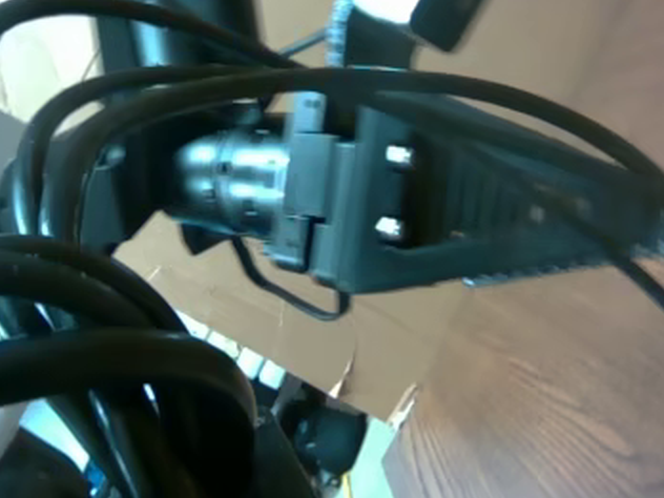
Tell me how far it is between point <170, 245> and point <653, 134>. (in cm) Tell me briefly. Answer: About 64.4 centimetres apart.
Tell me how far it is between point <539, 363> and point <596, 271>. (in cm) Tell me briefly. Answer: About 11.4 centimetres apart.
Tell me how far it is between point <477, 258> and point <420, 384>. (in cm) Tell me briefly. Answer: About 83.8 centimetres apart.
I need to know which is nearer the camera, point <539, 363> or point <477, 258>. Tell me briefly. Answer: Point <477, 258> is in front.
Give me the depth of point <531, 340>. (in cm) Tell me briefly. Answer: Approximately 75.5 centimetres.
